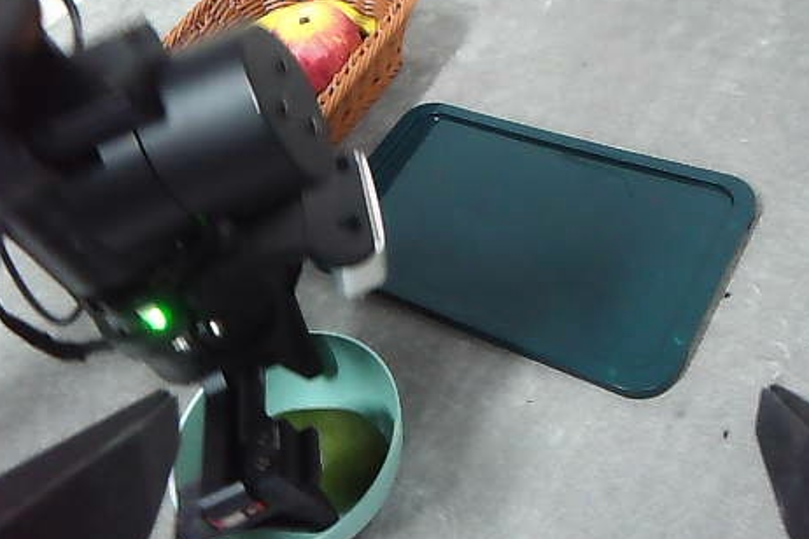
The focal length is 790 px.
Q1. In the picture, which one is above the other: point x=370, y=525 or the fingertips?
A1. The fingertips

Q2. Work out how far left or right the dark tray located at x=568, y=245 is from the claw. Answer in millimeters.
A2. Right by 63 mm

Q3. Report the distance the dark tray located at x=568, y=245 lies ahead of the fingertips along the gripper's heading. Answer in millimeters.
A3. 353 mm

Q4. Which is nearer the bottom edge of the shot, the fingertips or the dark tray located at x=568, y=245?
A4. The fingertips

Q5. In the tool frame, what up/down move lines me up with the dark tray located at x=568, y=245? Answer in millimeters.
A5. Down by 120 mm

